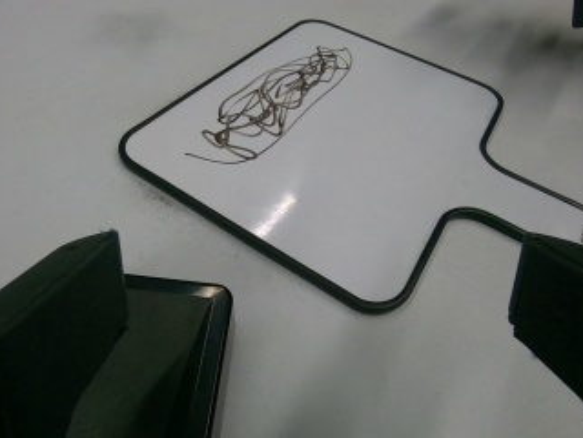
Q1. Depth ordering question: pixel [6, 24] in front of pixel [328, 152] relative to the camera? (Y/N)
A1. N

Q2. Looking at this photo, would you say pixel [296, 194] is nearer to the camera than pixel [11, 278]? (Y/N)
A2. N

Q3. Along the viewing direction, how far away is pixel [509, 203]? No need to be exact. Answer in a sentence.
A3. The distance from the camera to pixel [509, 203] is 21 cm.

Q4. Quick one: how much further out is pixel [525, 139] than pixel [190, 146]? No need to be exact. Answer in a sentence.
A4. The range offset of pixel [525, 139] beyond pixel [190, 146] is 4 cm.

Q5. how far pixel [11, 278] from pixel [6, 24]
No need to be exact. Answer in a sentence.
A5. The 3D distance between pixel [11, 278] and pixel [6, 24] comes to 22 cm.

